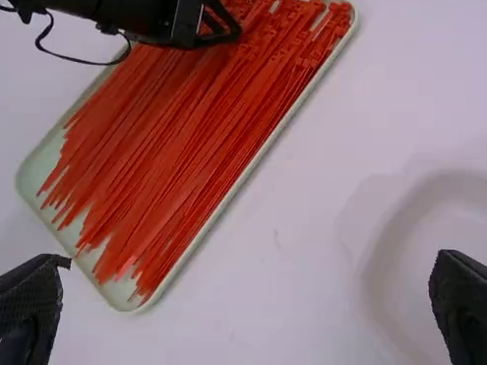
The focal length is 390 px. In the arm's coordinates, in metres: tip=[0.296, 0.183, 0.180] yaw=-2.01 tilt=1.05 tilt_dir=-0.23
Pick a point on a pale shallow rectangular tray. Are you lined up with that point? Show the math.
Pale shallow rectangular tray: at (33, 170)
Going straight down, the gripper lands at: (358, 339)
Offset right in the picture ≈ -0.351 m
Offset up in the picture ≈ 0.188 m
Picture right, in the arm's axes = (cos(yaw), sin(yaw)) = (cos(-2.01), sin(-2.01)) = (-0.425, -0.905)
Picture up, in the arm's axes = (-sin(yaw), cos(yaw)) = (0.905, -0.425)
Move = offset right × picture right + offset up × picture up = -0.351 × (-0.425, -0.905) + 0.188 × (0.905, -0.425) = (0.319, 0.238) m
Goal = tip + move = (0.296, 0.183) + (0.319, 0.238) = (0.615, 0.421) m
Length of the move = √(0.319² + 0.238²) = 0.398 m
Lined up (within 0.02 m)? 0.398 ≥ 0.02, so no
